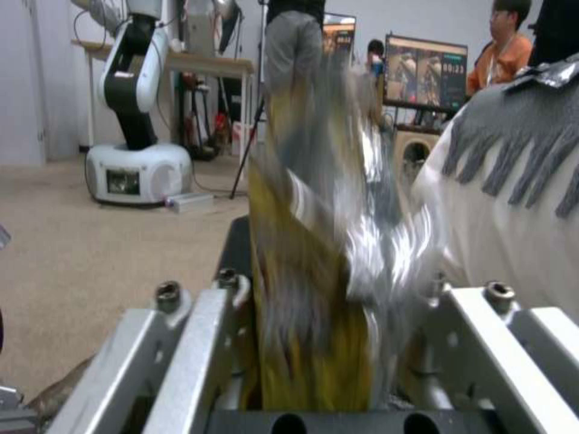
What's the distance from my viewpoint to point [136, 193]? Roughly is fine. 144 centimetres
For this image, determine the depth of point [91, 220]. Roughly is fine. 127 centimetres
Could you check if point [53, 242] is closer to the camera than 200 centimetres? yes
Point [45, 135] nearer to the lens than point [53, 304]? no
I'm checking: point [144, 110] further than 58 centimetres from the camera? yes
the depth at point [442, 56]? Roughly is fine. 182 centimetres
